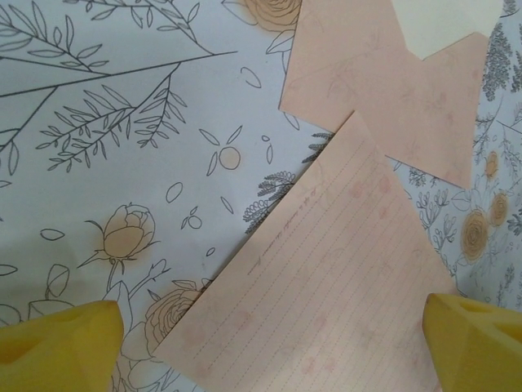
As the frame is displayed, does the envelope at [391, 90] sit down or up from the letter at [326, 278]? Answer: up
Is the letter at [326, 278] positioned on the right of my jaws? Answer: yes
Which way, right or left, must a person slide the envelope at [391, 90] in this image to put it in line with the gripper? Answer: left
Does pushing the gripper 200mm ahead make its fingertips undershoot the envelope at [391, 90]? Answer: no
